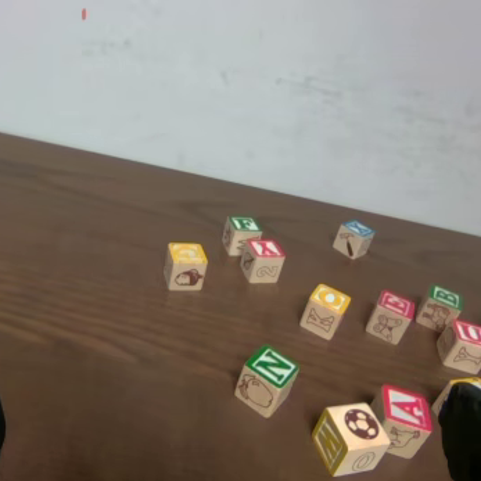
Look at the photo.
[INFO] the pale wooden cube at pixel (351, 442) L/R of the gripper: right
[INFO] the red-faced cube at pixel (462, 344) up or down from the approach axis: down
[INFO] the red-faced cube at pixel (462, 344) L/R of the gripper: right
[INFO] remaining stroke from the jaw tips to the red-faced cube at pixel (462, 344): 8.8 inches
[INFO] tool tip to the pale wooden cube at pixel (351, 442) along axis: 4.4 inches
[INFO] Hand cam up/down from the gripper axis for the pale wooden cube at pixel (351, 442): down
